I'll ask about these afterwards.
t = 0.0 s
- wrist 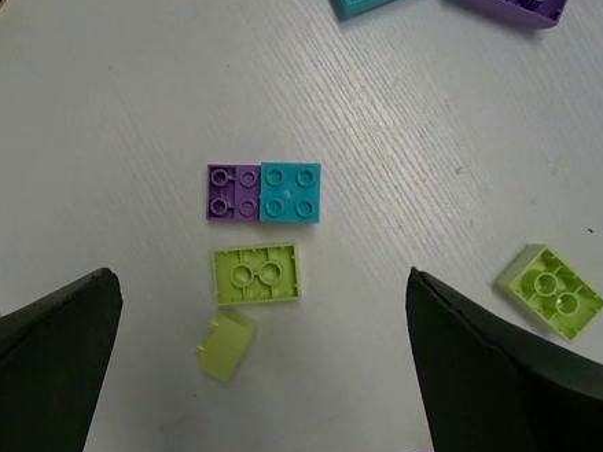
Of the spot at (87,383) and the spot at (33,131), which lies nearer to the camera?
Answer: the spot at (87,383)
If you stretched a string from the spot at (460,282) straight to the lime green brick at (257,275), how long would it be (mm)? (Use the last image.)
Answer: 121mm
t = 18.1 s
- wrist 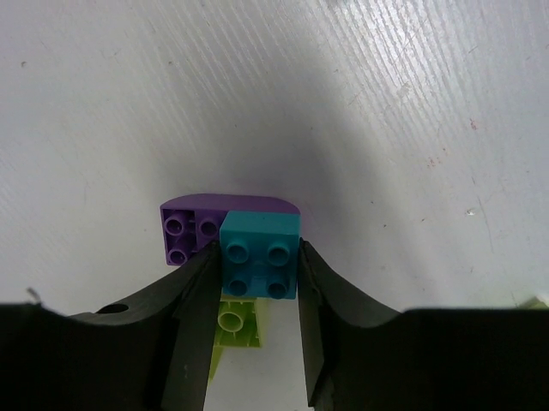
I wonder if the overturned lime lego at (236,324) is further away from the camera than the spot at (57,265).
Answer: no
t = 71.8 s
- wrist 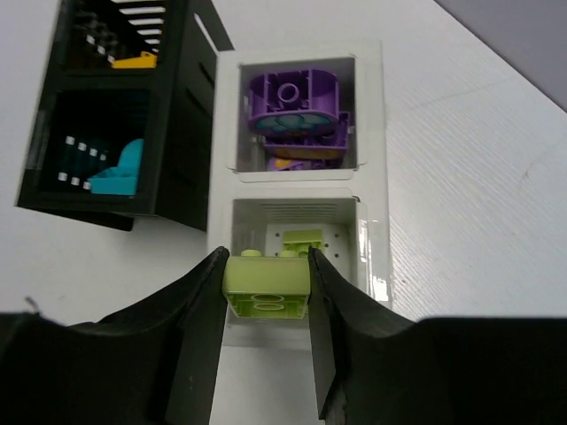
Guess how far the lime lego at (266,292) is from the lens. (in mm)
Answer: 125mm
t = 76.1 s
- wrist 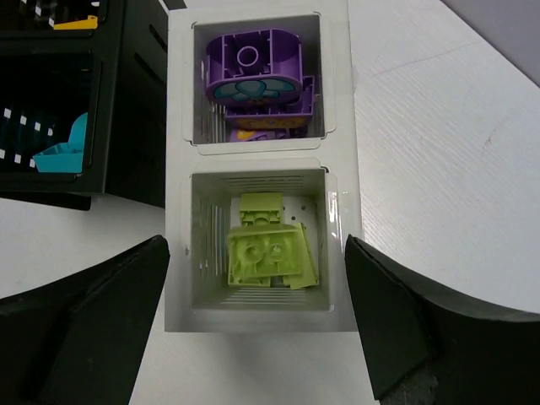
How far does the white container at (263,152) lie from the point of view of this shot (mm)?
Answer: 181mm
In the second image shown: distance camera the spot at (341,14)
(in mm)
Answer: 130mm
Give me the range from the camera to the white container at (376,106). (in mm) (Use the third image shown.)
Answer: 208mm
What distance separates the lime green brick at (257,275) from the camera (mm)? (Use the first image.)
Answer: 310mm
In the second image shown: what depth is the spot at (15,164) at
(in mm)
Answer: 176mm
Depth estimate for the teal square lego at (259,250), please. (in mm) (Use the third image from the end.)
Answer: 129mm
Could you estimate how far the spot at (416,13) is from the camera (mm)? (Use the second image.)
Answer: 126mm
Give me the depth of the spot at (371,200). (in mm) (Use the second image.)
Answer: 158mm
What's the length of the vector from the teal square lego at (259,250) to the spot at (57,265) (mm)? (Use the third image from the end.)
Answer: 145mm
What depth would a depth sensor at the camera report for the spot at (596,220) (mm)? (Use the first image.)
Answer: 323mm
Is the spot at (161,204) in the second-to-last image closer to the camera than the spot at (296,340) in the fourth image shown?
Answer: yes
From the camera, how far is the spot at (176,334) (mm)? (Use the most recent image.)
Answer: 304mm
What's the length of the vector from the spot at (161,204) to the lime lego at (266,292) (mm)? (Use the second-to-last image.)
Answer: 131mm
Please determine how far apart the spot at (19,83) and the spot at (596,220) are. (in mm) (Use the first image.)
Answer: 358mm
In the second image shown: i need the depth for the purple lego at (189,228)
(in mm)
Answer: 155mm
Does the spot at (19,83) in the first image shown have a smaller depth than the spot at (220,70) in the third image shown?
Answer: no
